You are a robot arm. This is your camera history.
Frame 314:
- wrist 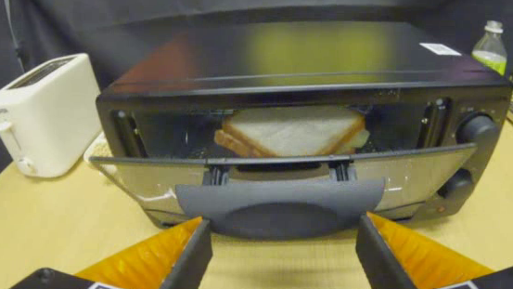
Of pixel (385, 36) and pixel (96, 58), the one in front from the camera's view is pixel (385, 36).
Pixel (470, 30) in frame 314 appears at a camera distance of 0.574 meters.
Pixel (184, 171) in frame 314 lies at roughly 0.149 meters from the camera.
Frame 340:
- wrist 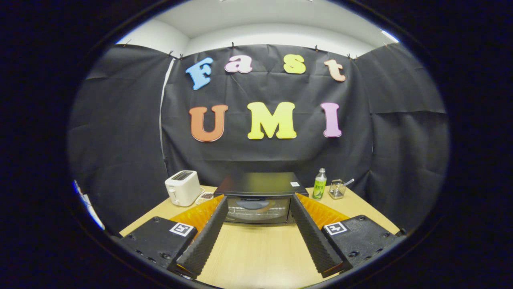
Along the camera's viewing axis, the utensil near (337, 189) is 0.604 meters out.
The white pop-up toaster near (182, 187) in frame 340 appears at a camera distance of 0.510 meters.
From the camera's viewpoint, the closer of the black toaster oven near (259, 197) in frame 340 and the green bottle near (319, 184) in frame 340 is the black toaster oven.
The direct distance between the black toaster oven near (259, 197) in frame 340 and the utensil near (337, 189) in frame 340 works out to 0.486 meters.
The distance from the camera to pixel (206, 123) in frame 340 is 0.898 meters.
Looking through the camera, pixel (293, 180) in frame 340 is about 0.503 meters away.
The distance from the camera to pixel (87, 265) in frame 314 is 0.271 meters.
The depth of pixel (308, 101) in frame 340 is 0.882 meters.
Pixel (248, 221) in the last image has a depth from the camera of 0.429 meters.
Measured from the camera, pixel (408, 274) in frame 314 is 0.089 meters away.
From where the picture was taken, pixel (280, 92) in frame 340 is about 0.894 meters away.
